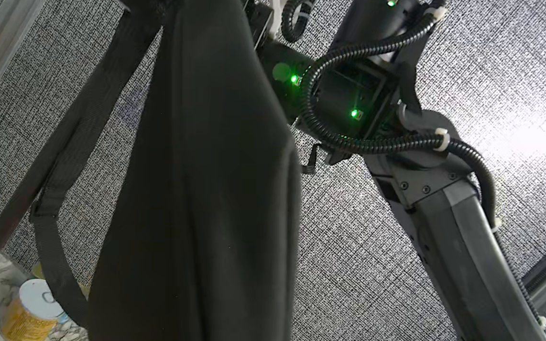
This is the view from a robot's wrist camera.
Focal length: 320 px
Tell me by how much the spot at (x=364, y=291) is farther from the camera than the spot at (x=387, y=22). Answer in a sentence.
The extra depth of the spot at (x=364, y=291) over the spot at (x=387, y=22) is 35.3 cm.
Please estimate how far the spot at (x=372, y=249) lies from the spot at (x=14, y=127). Reply in plain English.
Straight-line distance, the spot at (x=372, y=249) to the spot at (x=14, y=127): 70.3 cm.
How far away from the viewer does the spot at (x=372, y=249) sit? Answer in a sentence.
The distance between the lens and the spot at (x=372, y=249) is 62.2 cm.
What's the camera's distance to the spot at (x=523, y=174)? Answer in a sentence.
In this image, the depth of the spot at (x=523, y=174) is roughly 63.5 cm.
How far is the spot at (x=311, y=259) from me, looking through this camera? Answer in a sentence.
Judging by eye, the spot at (x=311, y=259) is 61.4 cm from the camera.
What's the range from the camera to the spot at (x=14, y=127)? Answer in a sentence.
The camera's distance to the spot at (x=14, y=127) comes out to 53.8 cm.
Could you tell me how far apart the spot at (x=311, y=259) and the spot at (x=433, y=80) really are? Answer in a sentence.
The spot at (x=433, y=80) lies at a distance from the spot at (x=311, y=259) of about 35.5 cm.
